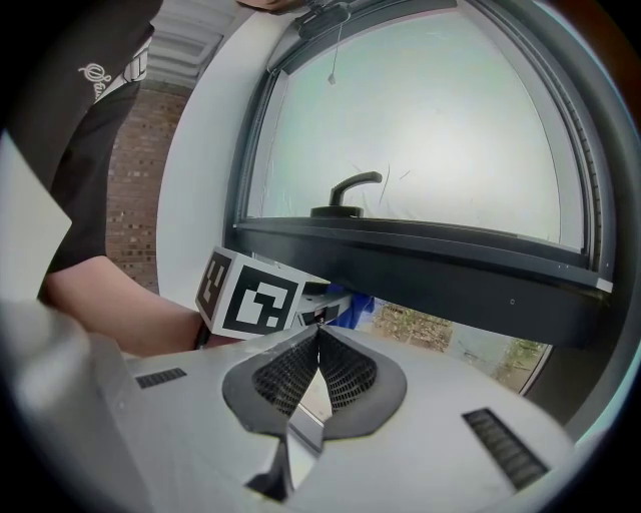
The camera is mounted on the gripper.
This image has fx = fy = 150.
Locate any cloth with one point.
354,308
